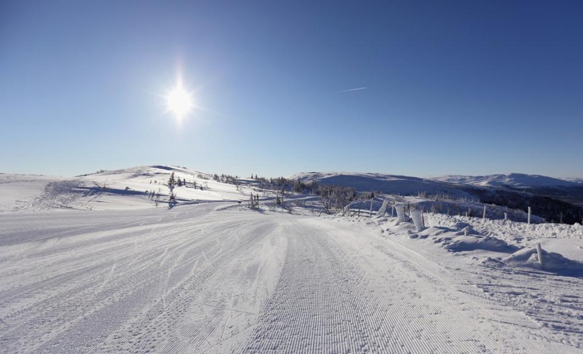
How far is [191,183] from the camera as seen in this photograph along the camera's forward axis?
125ft

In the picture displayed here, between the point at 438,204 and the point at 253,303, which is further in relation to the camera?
the point at 438,204

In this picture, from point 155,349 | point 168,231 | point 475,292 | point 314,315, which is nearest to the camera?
point 155,349

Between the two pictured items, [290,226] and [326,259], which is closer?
[326,259]

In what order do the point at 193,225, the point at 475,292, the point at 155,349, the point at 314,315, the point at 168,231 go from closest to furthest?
the point at 155,349 < the point at 314,315 < the point at 475,292 < the point at 168,231 < the point at 193,225

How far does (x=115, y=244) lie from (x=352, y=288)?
6.24 m

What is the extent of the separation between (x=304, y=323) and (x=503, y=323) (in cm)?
250

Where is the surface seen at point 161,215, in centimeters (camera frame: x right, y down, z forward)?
(-747, 218, 1395)

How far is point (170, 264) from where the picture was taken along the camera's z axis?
5.10m

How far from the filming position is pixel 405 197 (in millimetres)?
44094

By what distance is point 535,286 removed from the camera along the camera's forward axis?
4.17 meters

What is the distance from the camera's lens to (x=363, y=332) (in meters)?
2.82

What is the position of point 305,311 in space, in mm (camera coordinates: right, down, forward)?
(188, 1801, 3262)

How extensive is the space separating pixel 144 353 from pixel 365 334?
2.34m

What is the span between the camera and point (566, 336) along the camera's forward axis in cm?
278

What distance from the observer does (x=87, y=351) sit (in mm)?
2381

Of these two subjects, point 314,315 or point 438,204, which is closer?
point 314,315

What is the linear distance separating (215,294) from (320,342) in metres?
1.87

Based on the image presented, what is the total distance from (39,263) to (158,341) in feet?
13.8

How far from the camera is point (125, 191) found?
23.3m

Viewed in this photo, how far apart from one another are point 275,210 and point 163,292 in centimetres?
2319

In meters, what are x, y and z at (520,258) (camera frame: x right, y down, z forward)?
(5.02, 1.78, 5.32)

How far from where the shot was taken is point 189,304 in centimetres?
340
